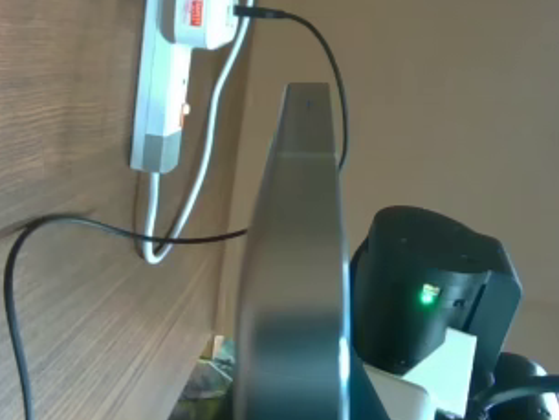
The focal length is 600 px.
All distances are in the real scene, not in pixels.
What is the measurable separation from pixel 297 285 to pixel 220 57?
0.625 meters

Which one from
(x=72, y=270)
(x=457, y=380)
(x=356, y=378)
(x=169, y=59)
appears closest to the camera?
(x=356, y=378)

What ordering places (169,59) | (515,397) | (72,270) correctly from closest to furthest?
(515,397), (72,270), (169,59)

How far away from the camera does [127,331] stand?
1.720 ft

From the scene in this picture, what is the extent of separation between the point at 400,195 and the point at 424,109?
12.5 cm

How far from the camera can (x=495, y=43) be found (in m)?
0.756

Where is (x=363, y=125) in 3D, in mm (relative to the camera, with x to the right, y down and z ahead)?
(117, -116, 808)

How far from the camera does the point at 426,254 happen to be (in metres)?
0.246

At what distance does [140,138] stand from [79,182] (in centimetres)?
8.0

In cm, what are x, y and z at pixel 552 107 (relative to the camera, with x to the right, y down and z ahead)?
(36.9, -13.9, 77.6)

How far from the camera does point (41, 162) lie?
0.324m

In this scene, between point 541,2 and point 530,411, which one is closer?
point 530,411

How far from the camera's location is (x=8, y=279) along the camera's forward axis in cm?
31.0

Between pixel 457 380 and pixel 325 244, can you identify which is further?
pixel 457 380

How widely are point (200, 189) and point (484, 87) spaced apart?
1.316 feet

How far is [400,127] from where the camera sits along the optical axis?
0.803 metres

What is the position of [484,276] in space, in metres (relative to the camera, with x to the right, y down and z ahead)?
(0.086, 0.027, 0.246)

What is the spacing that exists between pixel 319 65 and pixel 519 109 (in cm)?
27.8

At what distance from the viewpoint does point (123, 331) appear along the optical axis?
1.702 feet

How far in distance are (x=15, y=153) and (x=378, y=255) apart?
0.602ft

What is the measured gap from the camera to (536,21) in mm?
744

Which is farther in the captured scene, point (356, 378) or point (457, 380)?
point (457, 380)

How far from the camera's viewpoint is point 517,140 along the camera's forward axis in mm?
793
